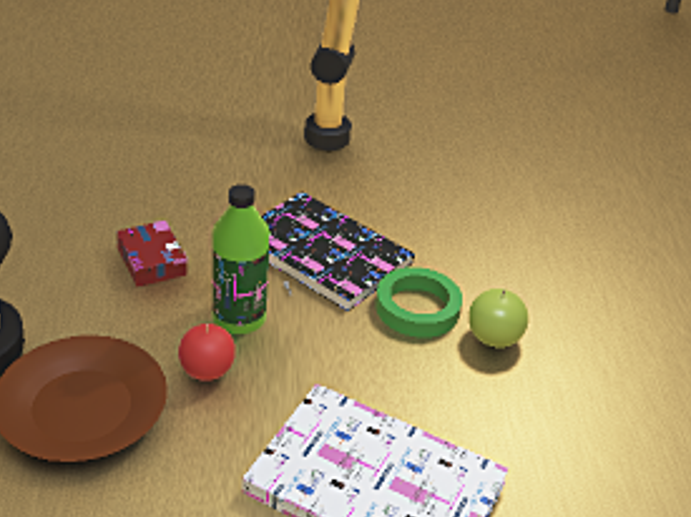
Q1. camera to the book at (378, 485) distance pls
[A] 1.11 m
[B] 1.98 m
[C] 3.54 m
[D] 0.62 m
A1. A

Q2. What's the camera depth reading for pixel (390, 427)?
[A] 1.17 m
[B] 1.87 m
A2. A

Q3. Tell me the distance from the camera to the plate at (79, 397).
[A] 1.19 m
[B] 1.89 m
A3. A

